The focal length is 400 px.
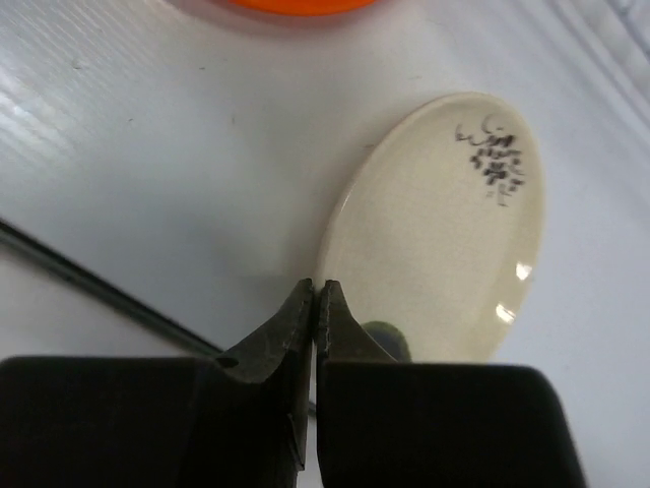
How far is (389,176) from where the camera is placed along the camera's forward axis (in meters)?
0.167

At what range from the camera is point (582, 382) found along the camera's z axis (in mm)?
298

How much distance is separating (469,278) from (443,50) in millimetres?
110

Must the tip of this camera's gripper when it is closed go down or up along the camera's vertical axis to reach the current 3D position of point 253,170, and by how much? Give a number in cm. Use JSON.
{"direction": "up", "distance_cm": 4.5}

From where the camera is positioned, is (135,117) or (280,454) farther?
(135,117)

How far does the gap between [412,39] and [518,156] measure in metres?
0.077

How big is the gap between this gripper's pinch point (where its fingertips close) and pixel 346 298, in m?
0.028

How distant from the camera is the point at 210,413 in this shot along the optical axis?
3.5 cm

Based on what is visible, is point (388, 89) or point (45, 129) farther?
point (388, 89)

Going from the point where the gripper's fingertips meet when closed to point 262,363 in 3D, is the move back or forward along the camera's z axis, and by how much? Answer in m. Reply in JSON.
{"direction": "back", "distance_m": 0.076}

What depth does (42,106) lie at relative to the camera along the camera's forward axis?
0.117 meters

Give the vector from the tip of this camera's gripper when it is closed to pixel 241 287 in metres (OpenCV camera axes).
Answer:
(-0.032, 0.000, 0.012)

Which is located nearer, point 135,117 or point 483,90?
point 135,117

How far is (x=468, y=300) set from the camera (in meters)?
0.211

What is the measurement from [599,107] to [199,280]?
218mm

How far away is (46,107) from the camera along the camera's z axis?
118 millimetres

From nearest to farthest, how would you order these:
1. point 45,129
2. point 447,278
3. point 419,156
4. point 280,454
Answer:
1. point 280,454
2. point 45,129
3. point 419,156
4. point 447,278

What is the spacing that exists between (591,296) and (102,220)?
0.287 m

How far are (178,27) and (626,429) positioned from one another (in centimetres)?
45.5

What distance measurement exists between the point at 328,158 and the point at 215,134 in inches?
1.72

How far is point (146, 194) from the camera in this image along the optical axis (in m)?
0.136

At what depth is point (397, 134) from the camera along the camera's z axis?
0.529ft

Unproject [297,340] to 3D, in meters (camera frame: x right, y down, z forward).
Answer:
(-0.008, 0.022, 0.090)

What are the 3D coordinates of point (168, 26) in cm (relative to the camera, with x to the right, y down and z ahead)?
(-5.1, -6.7, 12.3)

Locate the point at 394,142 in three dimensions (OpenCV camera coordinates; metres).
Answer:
(0.025, -0.040, 0.162)

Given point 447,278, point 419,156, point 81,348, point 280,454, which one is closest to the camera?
point 280,454

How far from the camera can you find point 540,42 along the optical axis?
18.0cm
